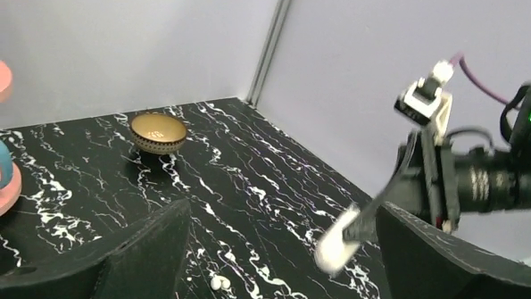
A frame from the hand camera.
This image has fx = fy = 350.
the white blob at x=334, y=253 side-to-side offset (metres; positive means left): -0.047
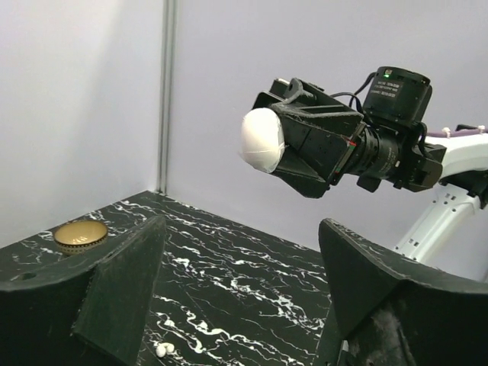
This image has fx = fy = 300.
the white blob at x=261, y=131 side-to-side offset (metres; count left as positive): -0.012
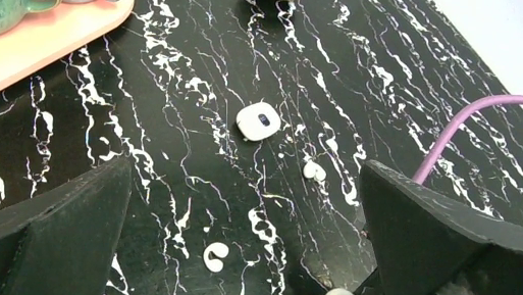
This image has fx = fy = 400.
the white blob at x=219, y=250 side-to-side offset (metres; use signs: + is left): 0.029
